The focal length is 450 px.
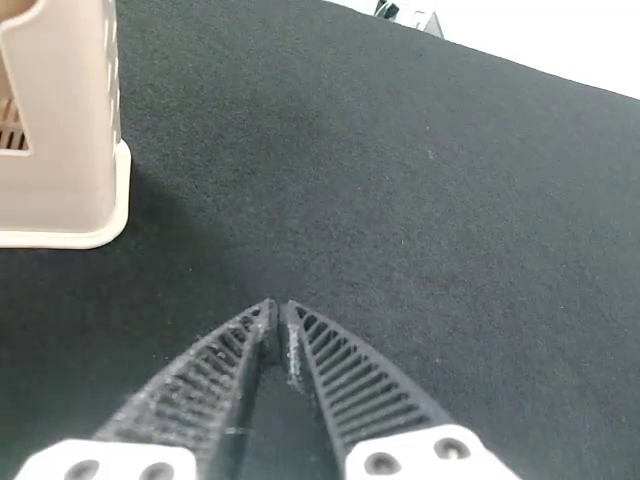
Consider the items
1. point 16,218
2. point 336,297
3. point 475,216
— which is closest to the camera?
point 16,218

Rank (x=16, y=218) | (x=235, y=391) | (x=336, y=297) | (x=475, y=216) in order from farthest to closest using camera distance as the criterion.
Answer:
(x=475, y=216), (x=336, y=297), (x=16, y=218), (x=235, y=391)

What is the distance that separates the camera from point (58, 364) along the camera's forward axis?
0.171m

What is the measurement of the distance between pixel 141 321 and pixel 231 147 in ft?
0.358

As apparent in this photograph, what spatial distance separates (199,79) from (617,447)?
297mm

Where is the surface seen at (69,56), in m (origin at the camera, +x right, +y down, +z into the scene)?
(-0.069, -0.050, 0.130)

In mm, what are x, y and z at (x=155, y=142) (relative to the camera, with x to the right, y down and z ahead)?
(-84, -48, 240)

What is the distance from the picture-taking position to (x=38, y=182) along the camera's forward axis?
0.164 m

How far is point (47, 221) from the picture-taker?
185 millimetres

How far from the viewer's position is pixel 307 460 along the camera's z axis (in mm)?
176

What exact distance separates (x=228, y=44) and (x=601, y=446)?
1.025 feet

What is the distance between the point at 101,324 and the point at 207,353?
0.327ft

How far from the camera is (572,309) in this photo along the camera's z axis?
0.256 metres

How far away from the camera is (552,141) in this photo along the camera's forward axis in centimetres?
35.1

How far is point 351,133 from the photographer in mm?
287

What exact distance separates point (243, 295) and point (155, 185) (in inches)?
2.85

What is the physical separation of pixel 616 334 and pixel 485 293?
0.081 metres

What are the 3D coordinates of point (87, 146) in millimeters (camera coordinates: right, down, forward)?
(-78, -30, 157)

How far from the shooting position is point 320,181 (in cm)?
25.7

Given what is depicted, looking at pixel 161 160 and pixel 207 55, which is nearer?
pixel 161 160

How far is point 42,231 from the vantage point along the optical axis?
189mm

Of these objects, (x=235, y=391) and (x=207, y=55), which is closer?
(x=235, y=391)

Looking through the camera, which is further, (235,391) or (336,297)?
(336,297)
